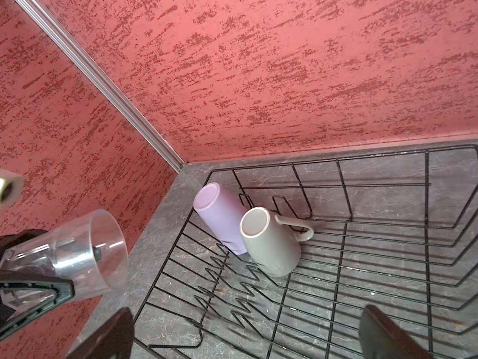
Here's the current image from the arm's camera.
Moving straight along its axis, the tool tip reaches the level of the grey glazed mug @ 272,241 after 8.8 in.
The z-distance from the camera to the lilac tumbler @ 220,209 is 16.4 in.
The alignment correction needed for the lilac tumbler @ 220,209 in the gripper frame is 1.7 in to the left and 5.2 in down.
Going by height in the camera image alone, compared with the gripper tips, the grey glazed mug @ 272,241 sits higher.
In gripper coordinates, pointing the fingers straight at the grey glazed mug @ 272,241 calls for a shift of 1.6 in to the right and 5.6 in down.
